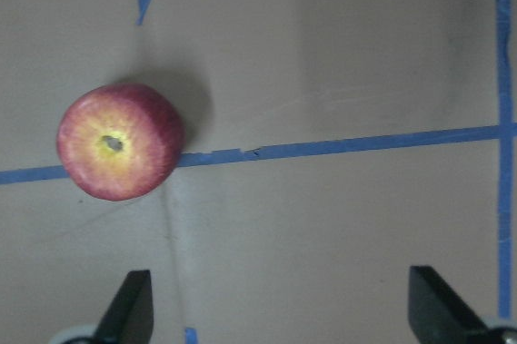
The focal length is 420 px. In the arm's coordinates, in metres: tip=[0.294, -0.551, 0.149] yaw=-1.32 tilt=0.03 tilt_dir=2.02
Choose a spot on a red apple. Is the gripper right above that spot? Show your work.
Red apple: at (120, 137)
Where the gripper would land: (269, 180)
Gap right in the picture ≈ -0.087 m
Gap up in the picture ≈ 0.042 m
Picture right, in the arm's axes = (cos(yaw), sin(yaw)) = (cos(-1.32), sin(-1.32)) = (0.248, -0.969)
Picture up, in the arm's axes = (-sin(yaw), cos(yaw)) = (0.969, 0.248)
Move = gap right × picture right + gap up × picture up = -0.087 × (0.248, -0.969) + 0.042 × (0.969, 0.248) = (0.019, 0.095) m
New position = tip + move = (0.294, -0.551) + (0.019, 0.095) = (0.313, -0.456) m
Distance to move = √(0.019² + 0.095²) = 0.097 m
Lined up (within 0.02 m)? 0.097 ≥ 0.02, so no
